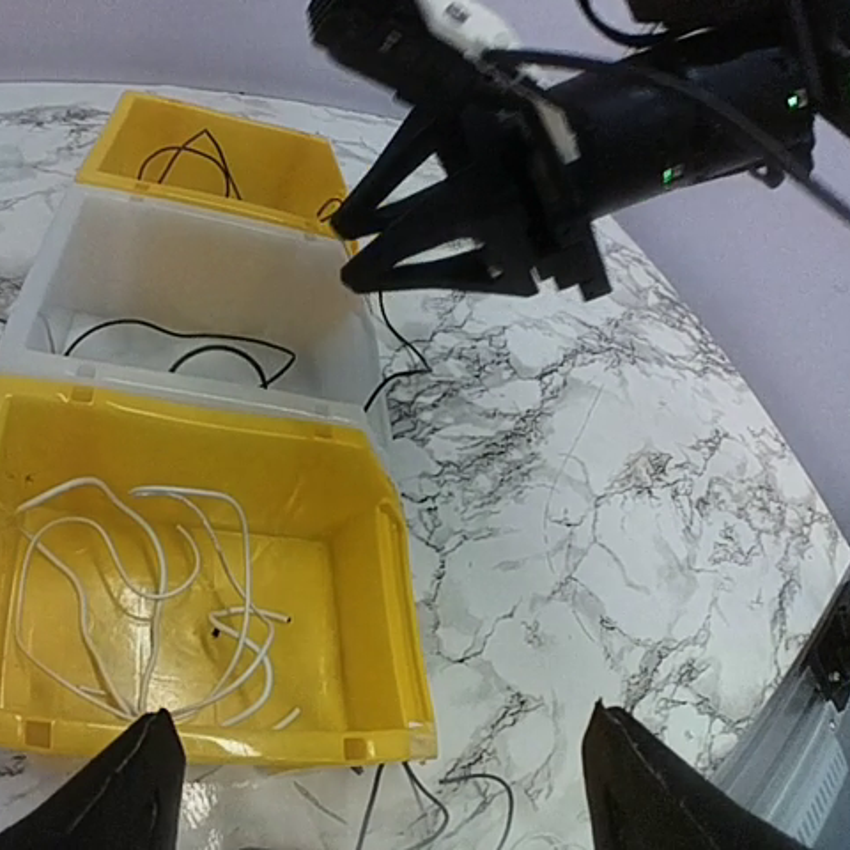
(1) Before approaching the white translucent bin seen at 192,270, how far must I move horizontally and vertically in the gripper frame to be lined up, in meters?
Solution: left: 0.096, then up: 0.044
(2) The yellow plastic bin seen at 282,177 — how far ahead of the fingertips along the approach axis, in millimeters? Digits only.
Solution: 352
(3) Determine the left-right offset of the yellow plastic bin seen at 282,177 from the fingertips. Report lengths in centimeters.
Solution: left: 6.6
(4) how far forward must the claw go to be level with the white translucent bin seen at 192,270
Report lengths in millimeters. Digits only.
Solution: 234
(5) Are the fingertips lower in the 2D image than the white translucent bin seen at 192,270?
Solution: yes
